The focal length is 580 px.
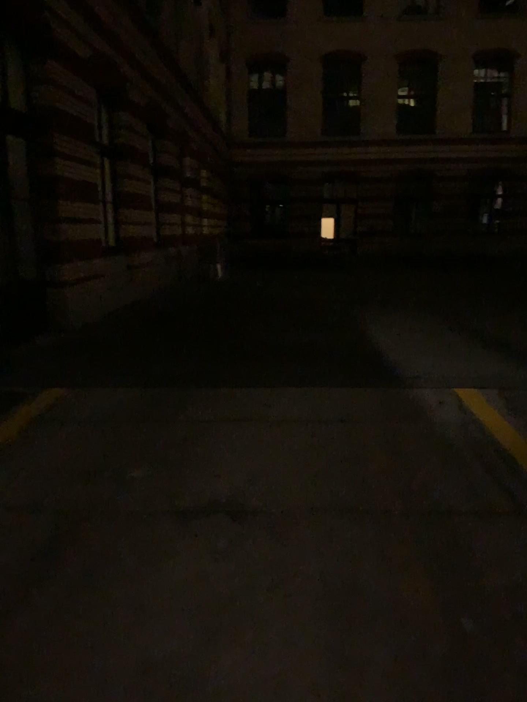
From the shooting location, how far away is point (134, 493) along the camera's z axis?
3.02 m

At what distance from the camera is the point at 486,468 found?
3252 mm

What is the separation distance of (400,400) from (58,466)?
2.43 m

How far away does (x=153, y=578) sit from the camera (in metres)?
2.34

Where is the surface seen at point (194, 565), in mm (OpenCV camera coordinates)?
(-280, 919, 2424)

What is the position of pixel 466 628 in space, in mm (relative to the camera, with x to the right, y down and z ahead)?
(724, 1010, 2074)

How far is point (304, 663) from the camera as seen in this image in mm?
1919

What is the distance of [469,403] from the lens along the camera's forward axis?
420 cm

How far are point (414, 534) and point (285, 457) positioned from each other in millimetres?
973

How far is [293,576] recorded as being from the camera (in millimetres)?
2350

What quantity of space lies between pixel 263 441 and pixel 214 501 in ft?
2.55

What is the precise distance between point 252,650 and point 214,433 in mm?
1867

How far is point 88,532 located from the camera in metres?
2.67

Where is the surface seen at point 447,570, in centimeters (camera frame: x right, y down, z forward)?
(75, 93, 238)

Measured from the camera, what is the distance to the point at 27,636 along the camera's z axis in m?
2.05

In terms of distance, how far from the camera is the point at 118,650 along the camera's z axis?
1982 mm

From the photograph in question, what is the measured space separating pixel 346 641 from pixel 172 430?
206 centimetres

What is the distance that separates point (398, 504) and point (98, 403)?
7.85 ft
